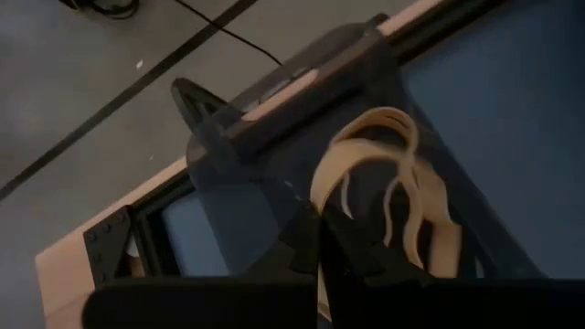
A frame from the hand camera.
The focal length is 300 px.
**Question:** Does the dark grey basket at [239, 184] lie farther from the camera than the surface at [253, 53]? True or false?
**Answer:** false

